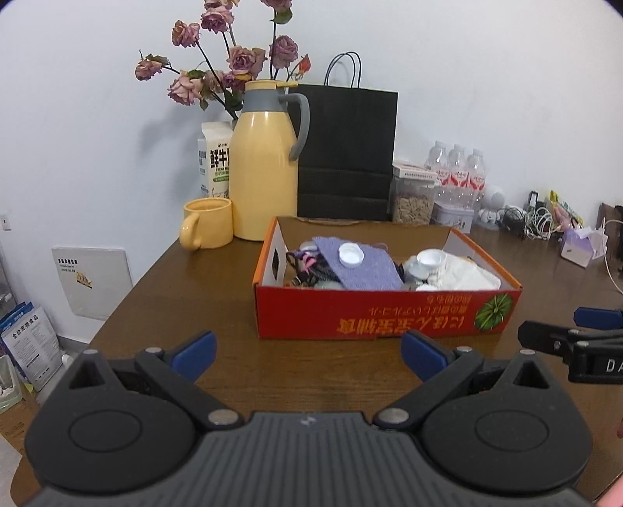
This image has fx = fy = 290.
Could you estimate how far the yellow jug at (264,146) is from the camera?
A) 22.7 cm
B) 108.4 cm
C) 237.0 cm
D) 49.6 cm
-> D
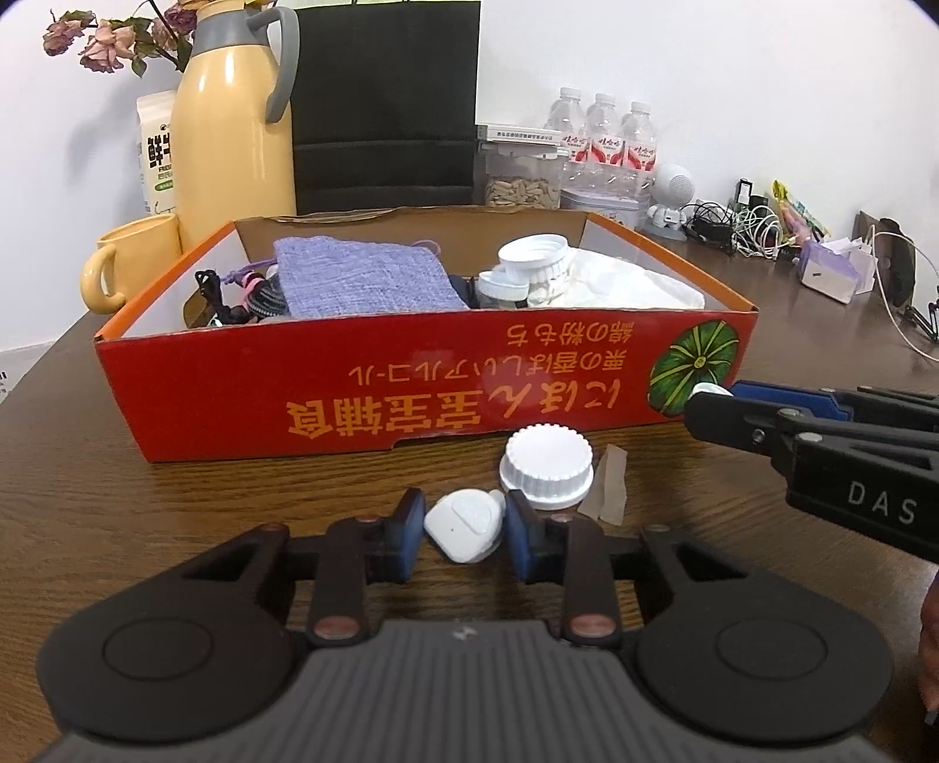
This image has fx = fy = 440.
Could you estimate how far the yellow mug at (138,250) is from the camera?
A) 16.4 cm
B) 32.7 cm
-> B
